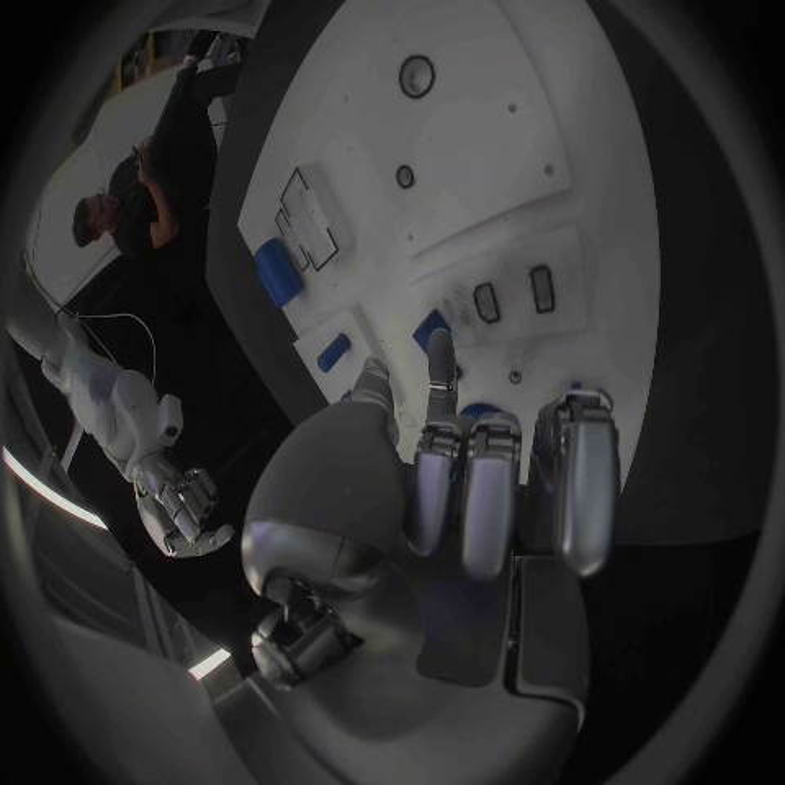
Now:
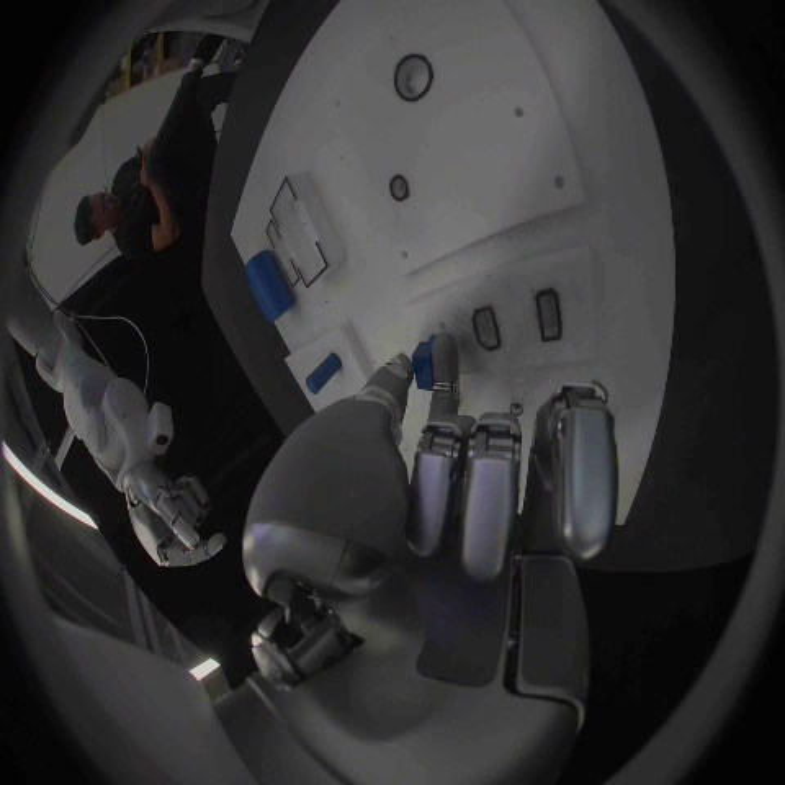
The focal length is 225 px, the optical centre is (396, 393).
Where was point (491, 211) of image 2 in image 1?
[489, 197]
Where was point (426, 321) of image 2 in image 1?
[431, 298]
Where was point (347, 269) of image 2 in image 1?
[356, 252]
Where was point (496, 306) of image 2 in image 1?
[495, 282]
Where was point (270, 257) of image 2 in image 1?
[279, 245]
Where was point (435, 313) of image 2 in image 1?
[440, 290]
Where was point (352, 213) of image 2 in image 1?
[360, 200]
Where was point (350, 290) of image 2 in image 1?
[359, 272]
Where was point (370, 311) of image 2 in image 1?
[378, 292]
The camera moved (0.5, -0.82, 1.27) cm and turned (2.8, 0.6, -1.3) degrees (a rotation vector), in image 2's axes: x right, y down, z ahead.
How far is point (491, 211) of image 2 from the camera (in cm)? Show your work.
Match in image 1: (489, 197)
Lens distortion: too large to triangulate
Depth ≈ 8.8 cm
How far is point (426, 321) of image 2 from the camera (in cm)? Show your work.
Match in image 1: (431, 298)
Lens distortion: too large to triangulate
Depth ≈ 14.9 cm
